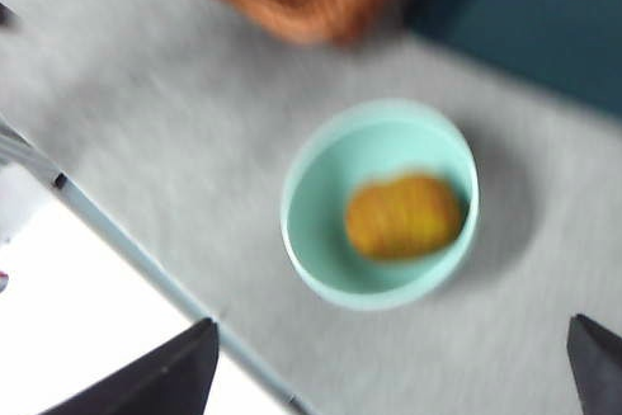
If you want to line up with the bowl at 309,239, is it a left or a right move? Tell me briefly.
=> With the gripper as reference, the bowl at 309,239 sits to the left.
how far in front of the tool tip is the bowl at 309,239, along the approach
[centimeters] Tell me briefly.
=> To be level with the bowl at 309,239, the gripper must still advance 21.1 cm.
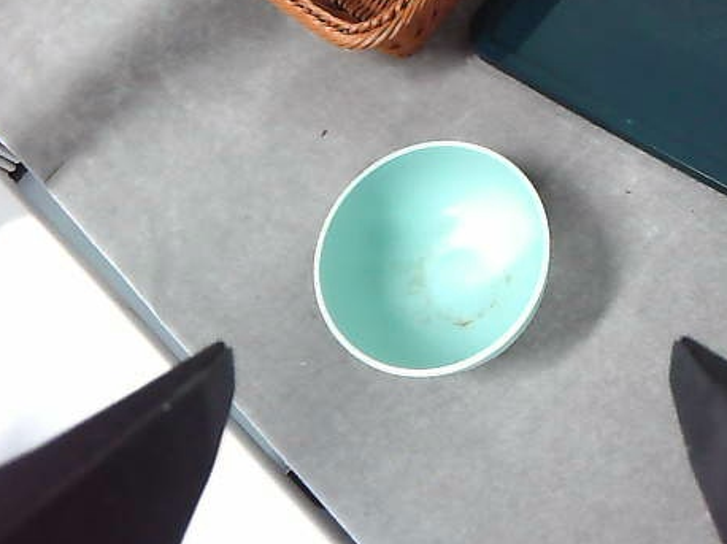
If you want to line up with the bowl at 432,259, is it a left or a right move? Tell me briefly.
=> With the gripper as reference, the bowl at 432,259 sits to the left.
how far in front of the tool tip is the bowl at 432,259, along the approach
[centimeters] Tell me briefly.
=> To be level with the bowl at 432,259, the gripper must still advance 26.0 cm.
